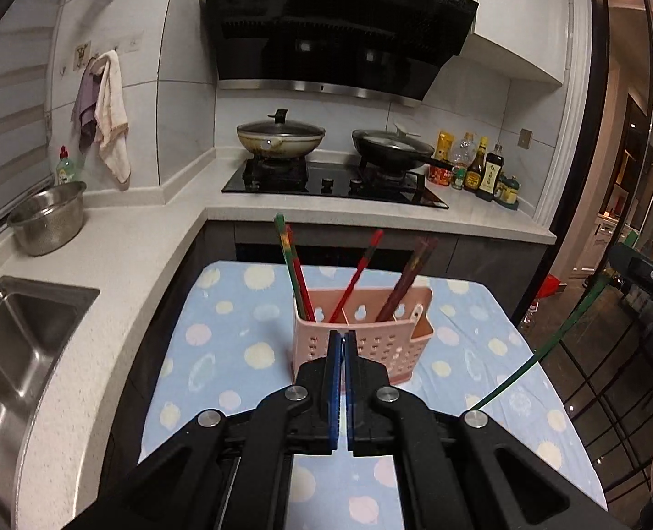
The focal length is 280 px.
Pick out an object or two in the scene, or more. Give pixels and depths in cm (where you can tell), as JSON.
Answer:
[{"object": "glass door", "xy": [640, 196]}, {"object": "blue dotted cloth", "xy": [232, 315], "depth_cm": 47.3}, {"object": "pink perforated utensil holder", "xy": [370, 334], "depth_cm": 30.7}, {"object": "steel sink", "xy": [21, 329]}]

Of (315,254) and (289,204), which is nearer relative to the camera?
(289,204)

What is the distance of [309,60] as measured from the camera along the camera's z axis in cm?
88.6

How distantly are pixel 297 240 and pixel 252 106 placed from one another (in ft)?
2.37

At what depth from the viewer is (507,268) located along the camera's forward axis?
97.0 cm

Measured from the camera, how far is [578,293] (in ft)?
6.59

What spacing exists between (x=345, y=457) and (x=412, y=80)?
49.07 inches

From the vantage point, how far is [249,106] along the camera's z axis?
1072mm

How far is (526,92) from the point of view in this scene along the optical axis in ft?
3.08

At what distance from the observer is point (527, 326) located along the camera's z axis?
129.6cm

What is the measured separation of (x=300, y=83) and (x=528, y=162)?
1094 mm

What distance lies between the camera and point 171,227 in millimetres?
595

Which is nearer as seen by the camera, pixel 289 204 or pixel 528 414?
pixel 528 414

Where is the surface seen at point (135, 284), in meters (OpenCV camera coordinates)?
(-0.340, 0.034, 0.418)

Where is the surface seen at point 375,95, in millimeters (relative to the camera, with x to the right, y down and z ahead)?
(201, -729, 1038)

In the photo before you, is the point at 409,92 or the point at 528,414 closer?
the point at 528,414

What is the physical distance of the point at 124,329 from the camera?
0.33 meters

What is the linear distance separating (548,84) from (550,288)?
110.0 centimetres
